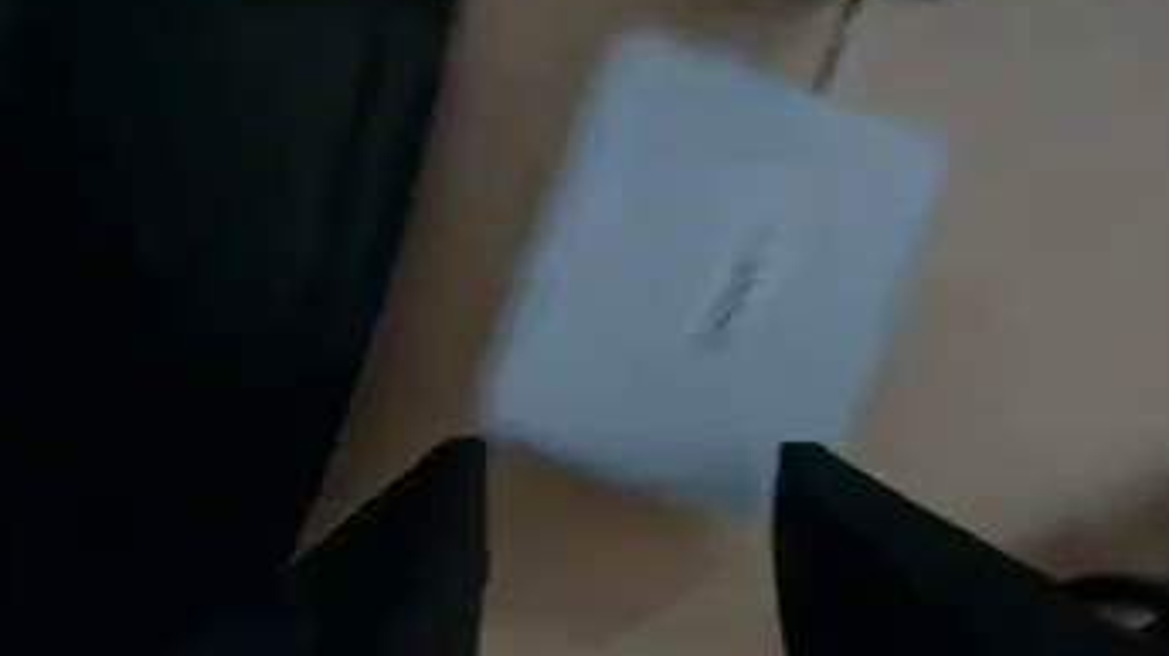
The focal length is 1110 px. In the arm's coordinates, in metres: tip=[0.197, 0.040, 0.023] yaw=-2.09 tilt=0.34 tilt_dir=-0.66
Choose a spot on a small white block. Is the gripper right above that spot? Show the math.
Small white block: at (718, 277)
Going straight down, the gripper lands at: (595, 438)
Gap right in the picture ≈ 0.015 m
Gap up in the picture ≈ 0.020 m
Picture right, in the arm's axes = (cos(yaw), sin(yaw)) = (cos(-2.09), sin(-2.09)) = (-0.496, -0.868)
Picture up, in the arm's axes = (-sin(yaw), cos(yaw)) = (0.868, -0.496)
Move = gap right × picture right + gap up × picture up = 0.015 × (-0.496, -0.868) + 0.020 × (0.868, -0.496) = (0.010, -0.023) m
Target = tip + move = (0.197, 0.040) + (0.010, -0.023) = (0.207, 0.017) m
Length of the move = √(0.010² + (-0.023)²) = 0.025 m
Lined up (within 0.02 m)? 0.025 ≥ 0.02, so no
